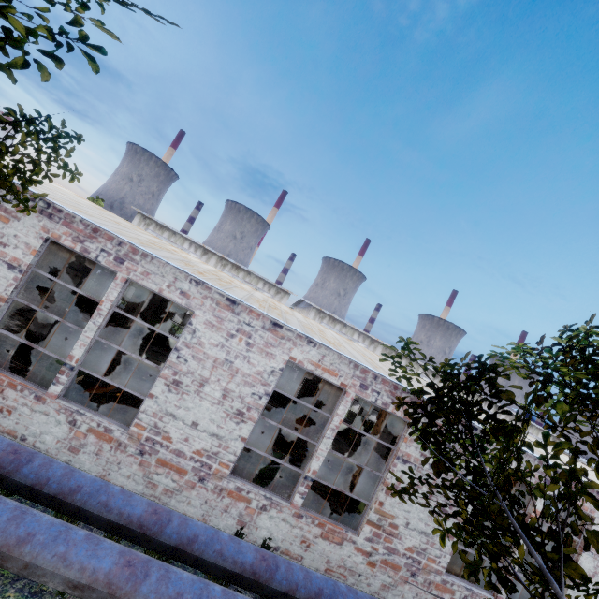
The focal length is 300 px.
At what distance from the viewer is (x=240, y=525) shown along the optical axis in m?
7.20

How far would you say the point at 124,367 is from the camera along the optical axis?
13.1 meters

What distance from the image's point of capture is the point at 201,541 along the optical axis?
4953mm

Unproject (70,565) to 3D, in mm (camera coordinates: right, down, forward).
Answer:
(-2838, 3303, 3715)

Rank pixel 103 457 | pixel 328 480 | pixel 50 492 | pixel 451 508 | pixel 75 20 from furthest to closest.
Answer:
1. pixel 328 480
2. pixel 451 508
3. pixel 103 457
4. pixel 50 492
5. pixel 75 20

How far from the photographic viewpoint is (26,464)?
15.3ft

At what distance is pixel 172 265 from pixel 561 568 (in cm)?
789

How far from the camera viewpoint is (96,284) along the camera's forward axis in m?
27.1

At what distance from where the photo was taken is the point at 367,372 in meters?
7.76

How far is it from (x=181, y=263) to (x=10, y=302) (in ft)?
12.3

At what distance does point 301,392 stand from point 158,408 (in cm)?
1372

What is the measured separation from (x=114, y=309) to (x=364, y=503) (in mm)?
8131

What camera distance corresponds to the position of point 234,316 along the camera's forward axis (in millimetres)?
7348

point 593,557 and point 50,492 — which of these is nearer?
point 50,492

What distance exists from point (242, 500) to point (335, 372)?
3.79m

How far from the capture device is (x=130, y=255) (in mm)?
7062

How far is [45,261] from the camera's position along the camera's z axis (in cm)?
1686

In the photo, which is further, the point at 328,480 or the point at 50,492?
the point at 328,480

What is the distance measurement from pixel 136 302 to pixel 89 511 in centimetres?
1244

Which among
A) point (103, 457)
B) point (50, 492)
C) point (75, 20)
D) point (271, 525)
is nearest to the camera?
point (75, 20)

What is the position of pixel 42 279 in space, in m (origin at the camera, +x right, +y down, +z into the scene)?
(-14.89, -1.17, 17.36)

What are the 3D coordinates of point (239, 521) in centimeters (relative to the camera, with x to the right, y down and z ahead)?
(-145, 534, 720)

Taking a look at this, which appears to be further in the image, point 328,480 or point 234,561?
point 328,480
